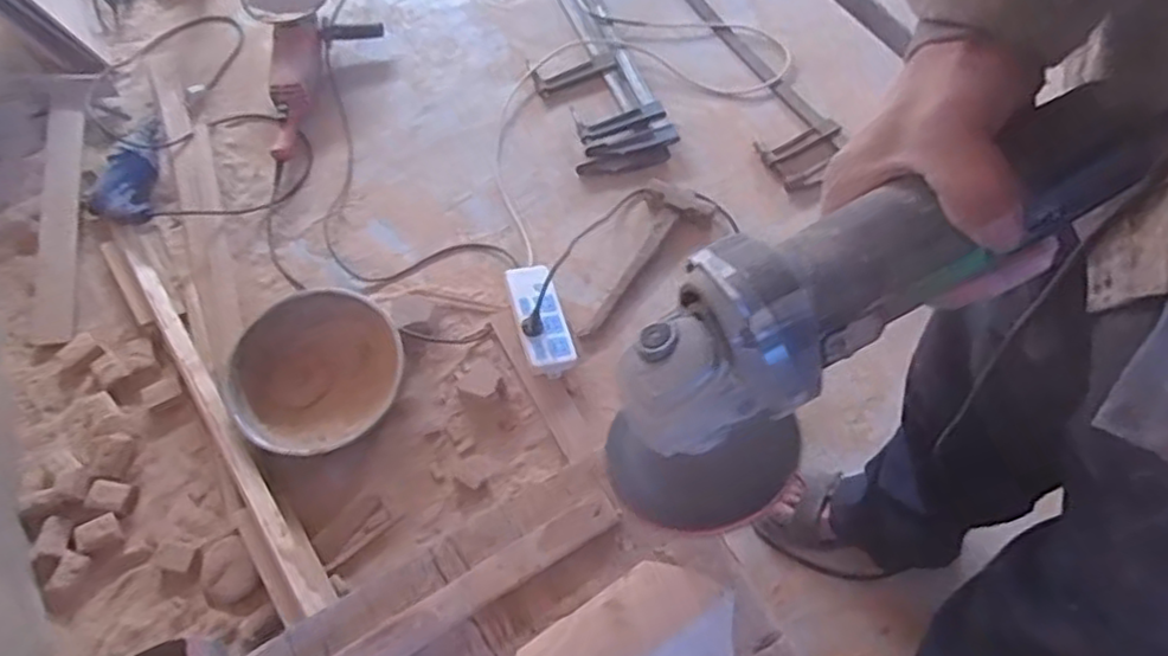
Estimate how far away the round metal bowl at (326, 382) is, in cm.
119.1
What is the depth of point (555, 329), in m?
1.219
